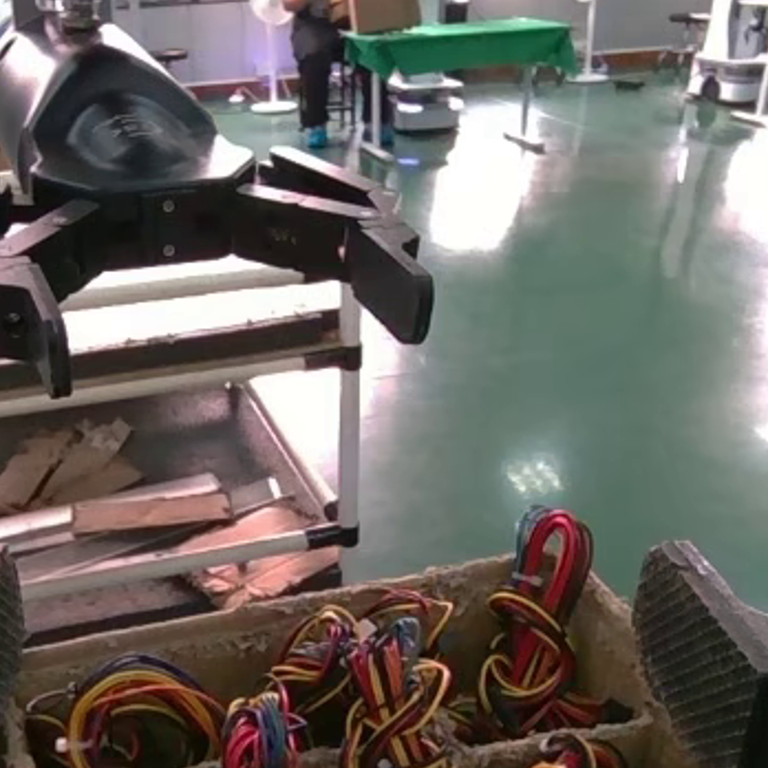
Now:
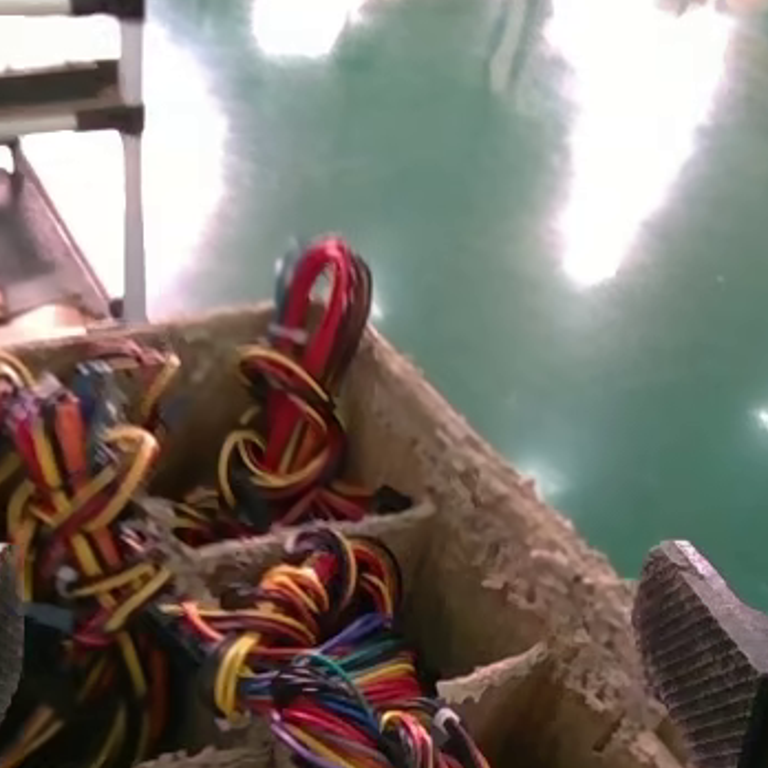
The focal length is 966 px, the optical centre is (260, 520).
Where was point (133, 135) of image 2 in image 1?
[352, 371]
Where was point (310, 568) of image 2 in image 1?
[562, 764]
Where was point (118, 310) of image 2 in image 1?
[332, 512]
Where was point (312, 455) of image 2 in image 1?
[549, 673]
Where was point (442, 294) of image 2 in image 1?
[629, 477]
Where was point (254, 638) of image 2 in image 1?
out of view
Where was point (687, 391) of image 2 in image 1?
out of view
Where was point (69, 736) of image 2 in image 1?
out of view
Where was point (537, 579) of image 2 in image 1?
out of view
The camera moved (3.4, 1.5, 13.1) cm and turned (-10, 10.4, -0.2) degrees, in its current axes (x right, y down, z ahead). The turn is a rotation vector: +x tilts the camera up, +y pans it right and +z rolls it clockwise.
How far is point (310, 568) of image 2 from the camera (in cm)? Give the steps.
Same point in image 1: (562, 764)
Lens distortion: small
Without the rotation = (562, 764) rotated by (10, -10.4, 0.2) degrees = (372, 585)
Disparity in x = 372 - 310 = 62 px
Pixels from centre = 372 - 260 = 112 px
Depth = (focal length * move right - pixels from centre * move ahead) / disparity = (966 * 3.4 - 112 * 13.1) / 62 = (3284.4 - 1467.2) / 62 = 1817.2 / 62 = 29.3 cm
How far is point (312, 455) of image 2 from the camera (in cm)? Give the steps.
Same point in image 1: (549, 673)
Lens distortion: small
Without the rotation = (549, 673) rotated by (10, -10.4, 0.2) degrees = (363, 501)
Disparity in x = 363 - 312 = 51 px
Pixels from centre = 363 - 260 = 103 px
Depth = (focal length * move right - pixels from centre * move ahead) / disparity = (966 * 3.4 - 103 * 13.1) / 51 = (3284.4 - 1349.3) / 51 = 1935.1 / 51 = 37.9 cm
